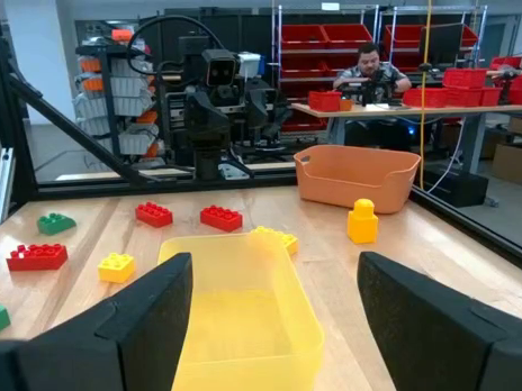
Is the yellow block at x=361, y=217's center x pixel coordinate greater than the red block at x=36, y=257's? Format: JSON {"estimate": "yes"}
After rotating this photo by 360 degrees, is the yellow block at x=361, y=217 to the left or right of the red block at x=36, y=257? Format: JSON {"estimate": "right"}
